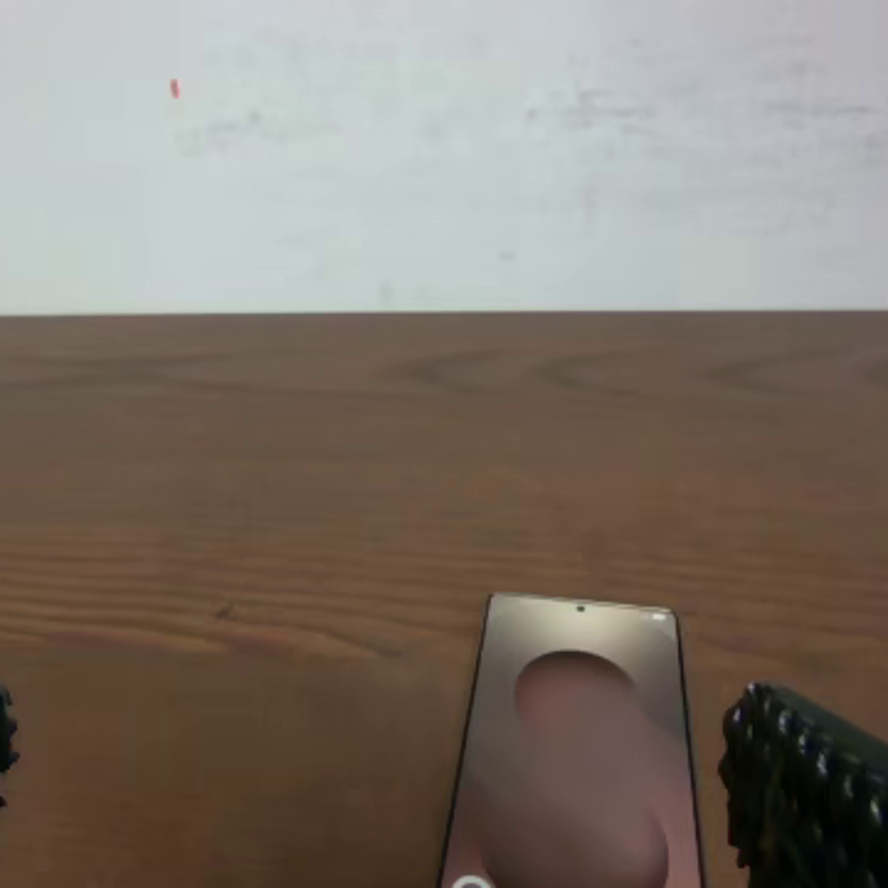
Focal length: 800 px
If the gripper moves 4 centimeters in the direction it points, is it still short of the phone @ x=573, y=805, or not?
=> Yes
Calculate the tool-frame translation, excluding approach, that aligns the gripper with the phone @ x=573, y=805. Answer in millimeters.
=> 65 millimeters right; 141 millimeters down.
